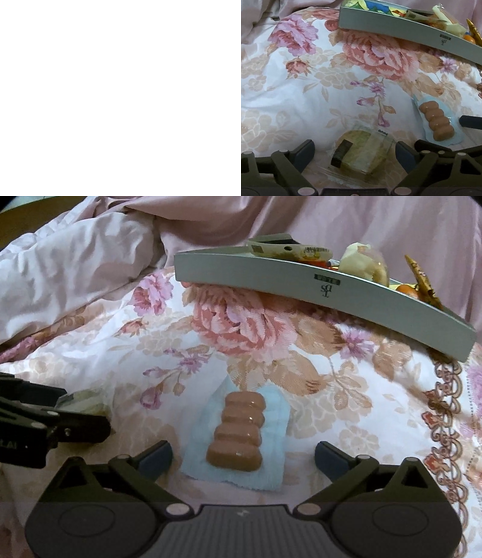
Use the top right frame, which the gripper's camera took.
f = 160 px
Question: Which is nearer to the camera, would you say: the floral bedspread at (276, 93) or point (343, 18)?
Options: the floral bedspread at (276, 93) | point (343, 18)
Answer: the floral bedspread at (276, 93)

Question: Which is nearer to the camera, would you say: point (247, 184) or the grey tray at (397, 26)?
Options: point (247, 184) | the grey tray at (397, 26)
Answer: point (247, 184)

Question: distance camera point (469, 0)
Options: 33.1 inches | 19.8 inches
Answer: 19.8 inches

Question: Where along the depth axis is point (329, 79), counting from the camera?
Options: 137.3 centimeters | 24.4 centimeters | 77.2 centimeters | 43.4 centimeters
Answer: 24.4 centimeters

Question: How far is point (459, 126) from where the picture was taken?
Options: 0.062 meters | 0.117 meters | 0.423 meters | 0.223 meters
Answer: 0.223 meters

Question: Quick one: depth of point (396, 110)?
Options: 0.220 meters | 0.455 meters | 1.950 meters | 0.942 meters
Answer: 0.220 meters

